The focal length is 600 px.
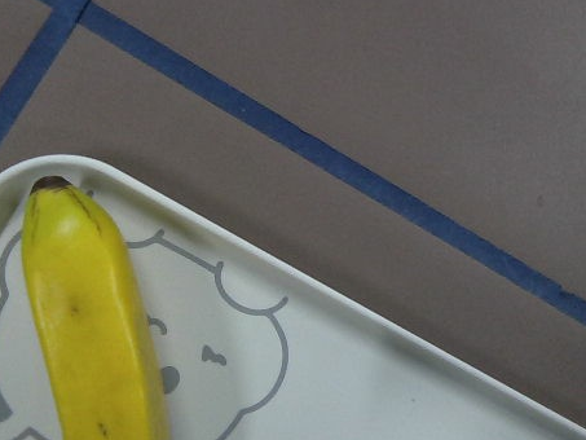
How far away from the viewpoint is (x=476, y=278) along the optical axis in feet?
0.835

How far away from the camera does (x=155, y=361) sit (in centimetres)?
21.3

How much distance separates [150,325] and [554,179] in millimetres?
181

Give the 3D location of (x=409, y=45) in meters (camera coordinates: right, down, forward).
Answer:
(0.049, -0.073, 0.249)

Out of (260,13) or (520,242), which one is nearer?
(260,13)

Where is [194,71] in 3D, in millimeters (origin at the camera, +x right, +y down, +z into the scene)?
(-38, -58, 234)

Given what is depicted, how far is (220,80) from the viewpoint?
0.773ft

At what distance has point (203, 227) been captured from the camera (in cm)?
22.5

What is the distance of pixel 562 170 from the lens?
0.261 meters

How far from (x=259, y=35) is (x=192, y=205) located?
0.072 metres

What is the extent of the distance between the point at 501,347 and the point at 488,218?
0.056 m

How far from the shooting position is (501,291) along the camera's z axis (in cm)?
25.6

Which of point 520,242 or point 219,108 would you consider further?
point 520,242

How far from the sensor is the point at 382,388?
0.807ft

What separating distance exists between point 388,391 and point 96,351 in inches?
4.61

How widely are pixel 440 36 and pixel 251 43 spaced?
81mm

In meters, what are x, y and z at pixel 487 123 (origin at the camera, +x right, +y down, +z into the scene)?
(0.084, -0.042, 0.255)

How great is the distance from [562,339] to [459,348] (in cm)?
4.8

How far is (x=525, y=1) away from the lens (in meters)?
0.257

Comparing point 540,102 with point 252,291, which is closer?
point 252,291

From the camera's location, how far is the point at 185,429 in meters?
0.233
